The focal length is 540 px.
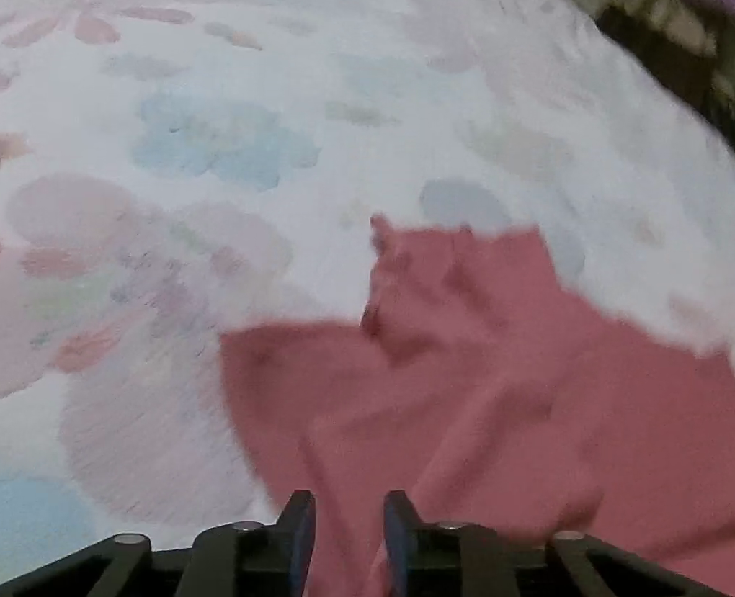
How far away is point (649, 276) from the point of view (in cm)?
45.2

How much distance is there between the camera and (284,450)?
0.729ft

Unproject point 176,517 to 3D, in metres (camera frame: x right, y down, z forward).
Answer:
(-0.076, 0.085, 0.189)

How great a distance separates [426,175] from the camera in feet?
1.46

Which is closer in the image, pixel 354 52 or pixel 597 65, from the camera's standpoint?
pixel 354 52

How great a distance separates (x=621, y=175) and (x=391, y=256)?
0.41 meters

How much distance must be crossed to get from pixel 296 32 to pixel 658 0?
144.5cm

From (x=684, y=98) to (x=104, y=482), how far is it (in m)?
1.92

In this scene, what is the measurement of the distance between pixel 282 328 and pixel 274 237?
8.5 centimetres

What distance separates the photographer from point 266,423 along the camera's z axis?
0.23 metres

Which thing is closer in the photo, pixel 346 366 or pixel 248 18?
pixel 346 366

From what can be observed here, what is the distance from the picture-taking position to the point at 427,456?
235 mm

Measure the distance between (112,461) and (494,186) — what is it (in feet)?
1.27

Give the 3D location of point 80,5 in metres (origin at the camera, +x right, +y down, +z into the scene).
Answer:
(-0.396, -0.435, 0.601)

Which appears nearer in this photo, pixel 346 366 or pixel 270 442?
pixel 270 442

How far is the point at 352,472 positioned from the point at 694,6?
6.197ft

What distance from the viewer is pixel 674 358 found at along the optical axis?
14.04 inches

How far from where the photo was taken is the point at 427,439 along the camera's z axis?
0.796ft

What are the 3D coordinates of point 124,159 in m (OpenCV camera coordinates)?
(-0.174, -0.106, 0.353)

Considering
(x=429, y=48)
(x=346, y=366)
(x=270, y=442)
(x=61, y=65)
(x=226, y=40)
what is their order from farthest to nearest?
(x=429, y=48)
(x=226, y=40)
(x=61, y=65)
(x=346, y=366)
(x=270, y=442)

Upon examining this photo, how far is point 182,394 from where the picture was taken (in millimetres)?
228

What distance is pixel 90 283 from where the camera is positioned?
0.25 meters

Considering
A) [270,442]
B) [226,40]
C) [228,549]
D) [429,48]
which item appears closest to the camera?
[228,549]
